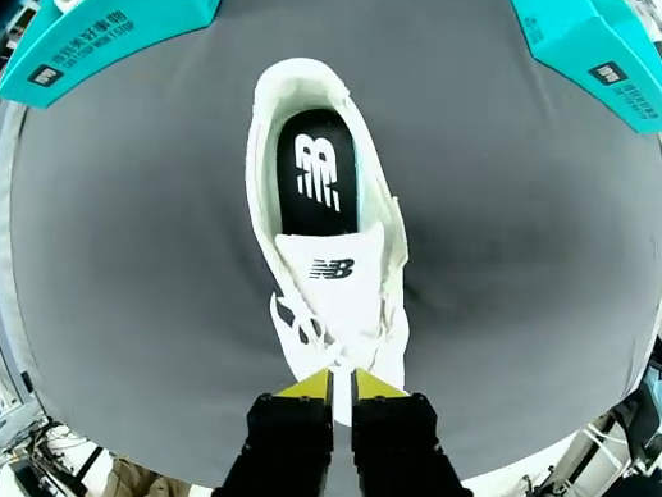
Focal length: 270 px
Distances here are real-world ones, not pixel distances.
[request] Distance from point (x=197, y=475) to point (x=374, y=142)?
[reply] 0.526 m
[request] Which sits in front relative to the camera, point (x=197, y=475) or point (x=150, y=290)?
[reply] point (x=150, y=290)
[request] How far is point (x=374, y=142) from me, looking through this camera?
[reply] 0.228 m
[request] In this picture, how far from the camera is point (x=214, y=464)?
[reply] 0.270 m
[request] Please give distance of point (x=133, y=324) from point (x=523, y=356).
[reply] 0.480 m
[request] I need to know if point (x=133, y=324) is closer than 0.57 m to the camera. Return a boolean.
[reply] true
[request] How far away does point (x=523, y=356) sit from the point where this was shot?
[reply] 0.257 m
